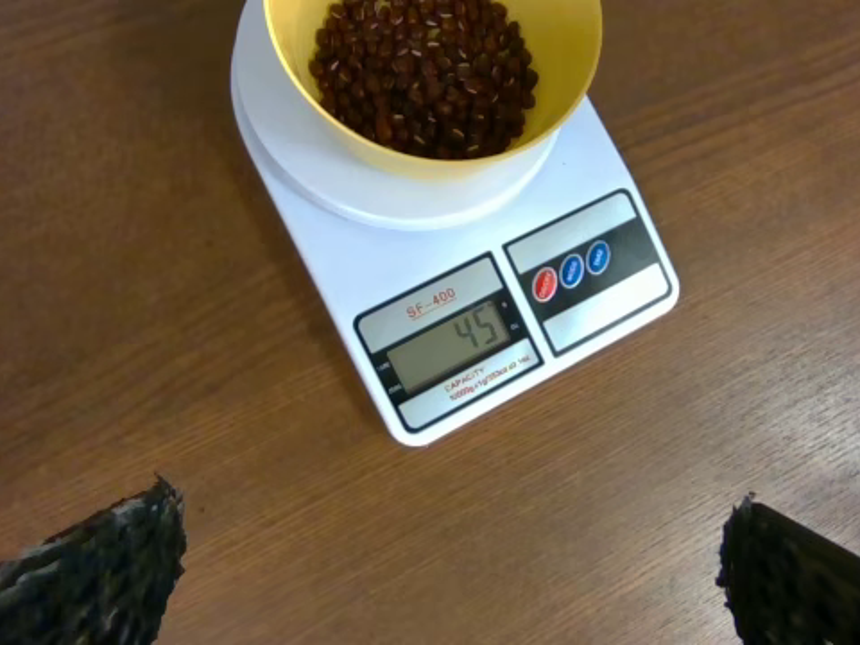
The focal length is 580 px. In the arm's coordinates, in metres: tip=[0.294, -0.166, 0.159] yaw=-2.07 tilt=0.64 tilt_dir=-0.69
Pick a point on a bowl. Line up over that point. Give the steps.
Bowl: at (423, 72)
Where the gripper would land: (407, 463)
Offset right in the image ≈ 0.001 m
Offset up in the image ≈ 0.158 m
Image right, in the arm's axes = (cos(yaw), sin(yaw)) = (cos(-2.07), sin(-2.07)) = (-0.479, -0.878)
Image up, in the arm's axes = (-sin(yaw), cos(yaw)) = (0.878, -0.479)
Move = offset right × image right + offset up × image up = 0.001 × (-0.479, -0.878) + 0.158 × (0.878, -0.479) = (0.138, -0.077) m
New position = tip + move = (0.294, -0.166) + (0.138, -0.077) = (0.432, -0.243) m
Distance to move = √(0.138² + (-0.077)²) = 0.158 m
Already lined up (within 0.02 m)? 0.158 ≥ 0.02, so no
